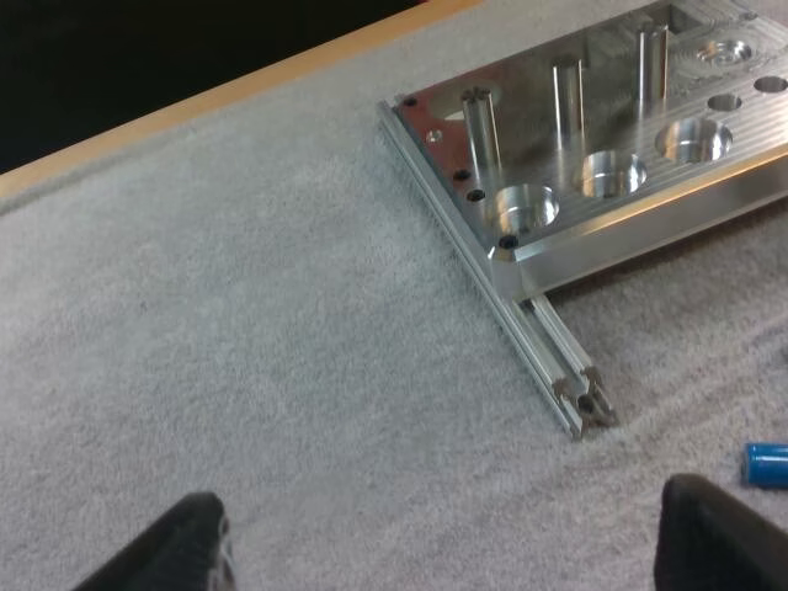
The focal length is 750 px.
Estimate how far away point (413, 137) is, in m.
0.487
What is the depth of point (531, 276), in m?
0.402
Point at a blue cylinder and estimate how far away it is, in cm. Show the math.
Location: (765, 468)
Edges: (765, 442), (765, 486)
Size in pixels = 486 - 442 = 44 px
Physical size ≈ 1.9 cm
Depth = focal length * physical size / size in pixels = 750 * 1.9 / 44 = 32.4 cm
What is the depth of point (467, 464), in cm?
37.6
